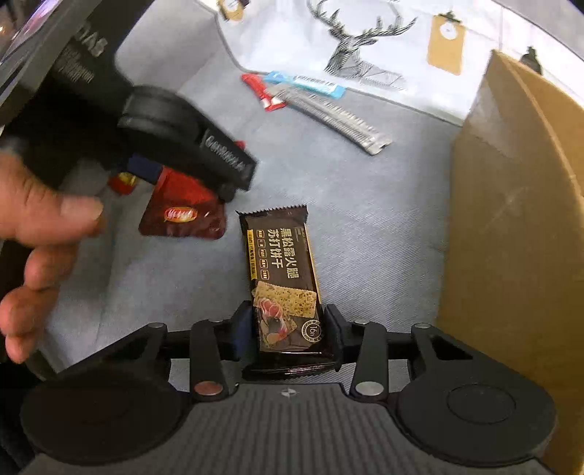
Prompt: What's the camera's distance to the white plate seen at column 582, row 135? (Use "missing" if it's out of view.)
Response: missing

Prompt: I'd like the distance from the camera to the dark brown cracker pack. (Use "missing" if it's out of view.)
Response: Roughly 14 cm.

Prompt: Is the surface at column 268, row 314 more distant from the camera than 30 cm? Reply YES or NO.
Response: NO.

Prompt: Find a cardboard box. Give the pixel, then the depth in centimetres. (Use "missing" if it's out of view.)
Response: column 511, row 219, 12 cm

